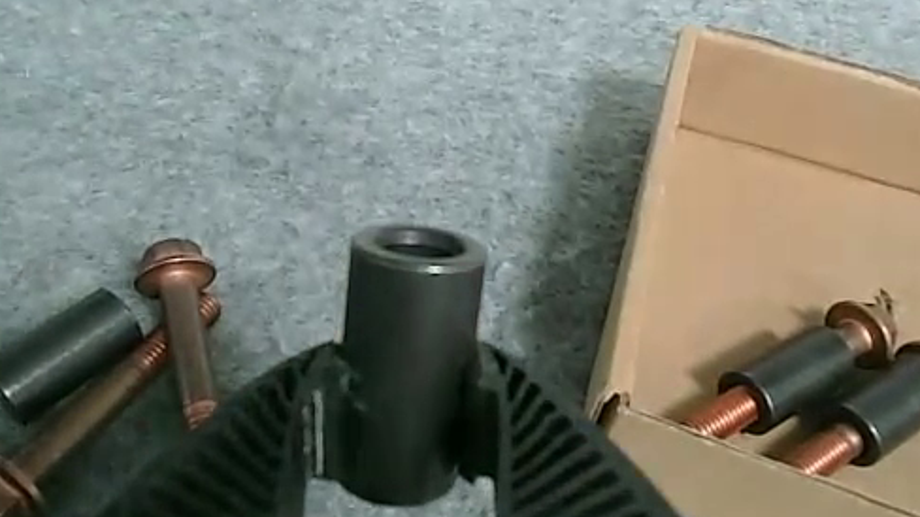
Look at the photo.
Which sits in front relative to the camera, the box or the sleeve? The sleeve.
If I drew a straight line from the sleeve at column 410, row 357 to the box at column 839, row 114, how long would it be? About 8.7 inches.
Check whether the sleeve measures more than 1.9 inches from side to side. No.
